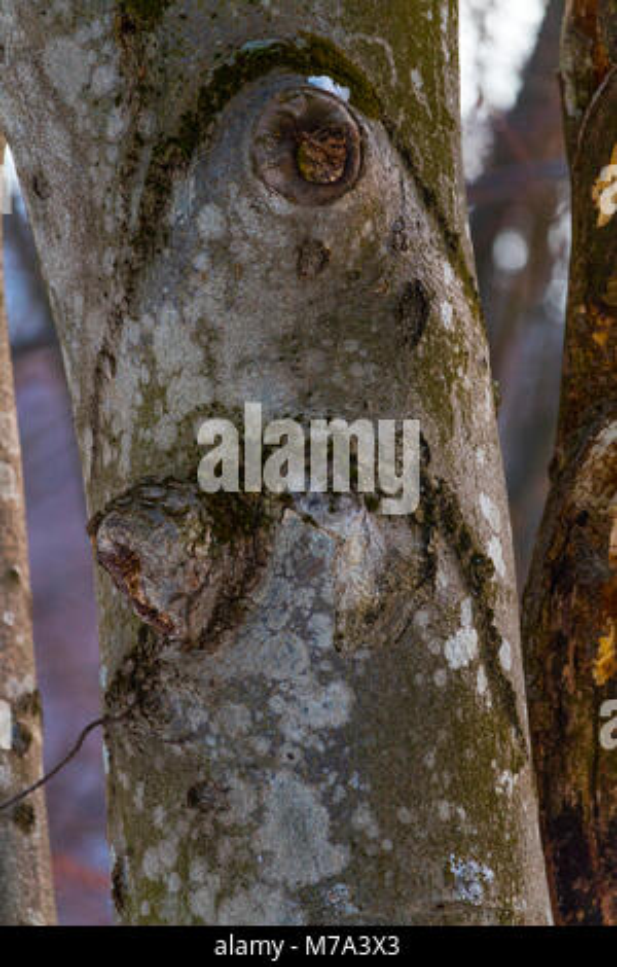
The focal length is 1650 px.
Query: I want to know how far the spot at <334, 424> is from the camera.
a: 0.81 meters
b: 1.23 meters
c: 1.85 meters
Result: b
Query: please estimate depth for the bark scar seen at <184, 556>
a: 0.74 meters
b: 1.16 meters
Result: b
Query: Quick one: depth of the dark hollow knot seen at <307, 147>?
a: 1.21 meters
b: 1.98 meters
c: 0.73 meters
Result: a
Query: Looking at this photo, what's the depth of the white lichen spot seen at <297, 834>?
a: 1.17 meters
b: 0.66 meters
c: 0.21 meters
d: 0.37 meters
Result: a
Query: how far apart the dark hollow knot seen at <307, 147> and the white lichen spot seen at <297, 834>
a: 0.50 meters
b: 0.98 meters
Result: a
Query: Measure the straight-line distance from the bark scar seen at <184, 556> to the spot at <334, 424>.
a: 0.29 meters
b: 0.16 meters
c: 0.53 meters
Result: b
Query: Checking: how far is the spot at <295, 124> from my camera right now?
a: 0.47 meters
b: 1.21 meters
c: 0.76 meters
d: 0.30 meters
Result: b
